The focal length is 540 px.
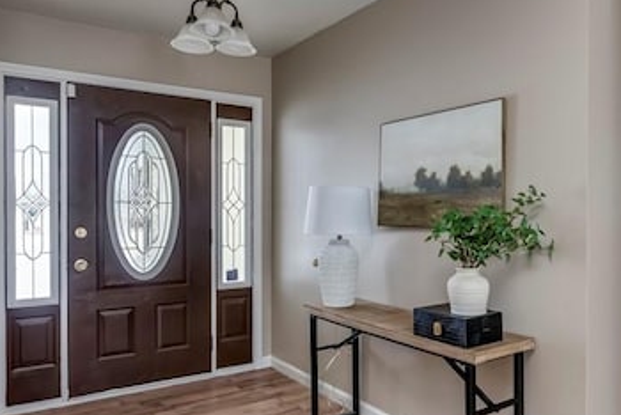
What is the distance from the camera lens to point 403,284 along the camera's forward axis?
2945 mm

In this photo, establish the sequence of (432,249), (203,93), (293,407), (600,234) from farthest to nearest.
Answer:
(203,93)
(293,407)
(432,249)
(600,234)

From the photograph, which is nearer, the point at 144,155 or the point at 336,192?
the point at 336,192

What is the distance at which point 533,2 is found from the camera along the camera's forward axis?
2.20 metres

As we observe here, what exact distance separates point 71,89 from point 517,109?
2.89 meters

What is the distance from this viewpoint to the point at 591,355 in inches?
77.3

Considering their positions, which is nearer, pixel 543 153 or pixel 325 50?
pixel 543 153

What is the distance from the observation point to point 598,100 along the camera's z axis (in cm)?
201

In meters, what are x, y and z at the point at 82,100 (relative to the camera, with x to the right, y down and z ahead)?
(-1.46, -0.70, 3.81)

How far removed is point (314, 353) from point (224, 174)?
171 cm

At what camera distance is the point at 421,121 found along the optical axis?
281cm

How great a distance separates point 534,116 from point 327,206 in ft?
3.92

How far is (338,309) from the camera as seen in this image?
3.01 m

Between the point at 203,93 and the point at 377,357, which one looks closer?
the point at 377,357

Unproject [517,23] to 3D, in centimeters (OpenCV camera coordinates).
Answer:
(90, -80, 227)

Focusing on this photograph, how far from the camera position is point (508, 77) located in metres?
2.31

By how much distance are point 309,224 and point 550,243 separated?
4.38ft

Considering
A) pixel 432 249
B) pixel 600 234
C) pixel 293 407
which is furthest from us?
pixel 293 407

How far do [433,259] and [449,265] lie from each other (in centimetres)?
12

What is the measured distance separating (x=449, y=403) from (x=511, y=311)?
2.10 ft

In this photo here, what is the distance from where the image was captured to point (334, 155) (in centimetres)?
361

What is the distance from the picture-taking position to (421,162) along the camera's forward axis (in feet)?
9.20

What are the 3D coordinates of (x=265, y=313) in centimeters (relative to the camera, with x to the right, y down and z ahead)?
(-34, 85, 438)
